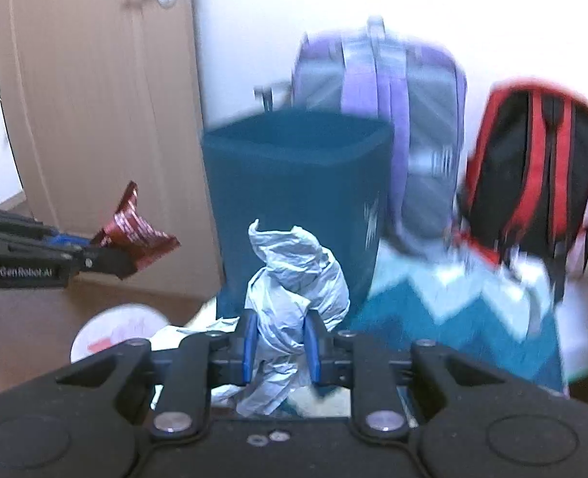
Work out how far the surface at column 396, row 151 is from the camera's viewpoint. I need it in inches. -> about 23 inches
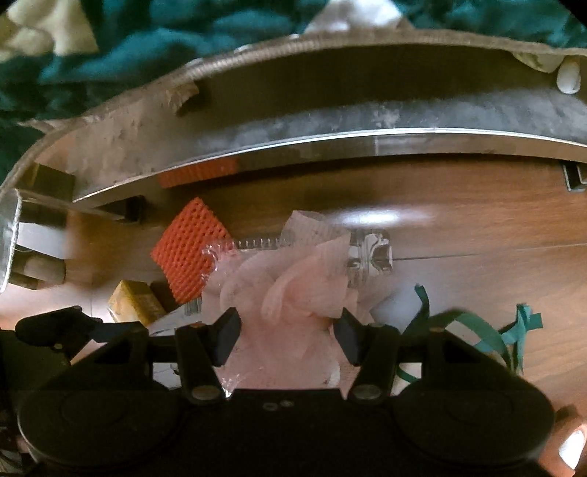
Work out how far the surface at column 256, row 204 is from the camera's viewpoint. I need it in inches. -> about 11 inches
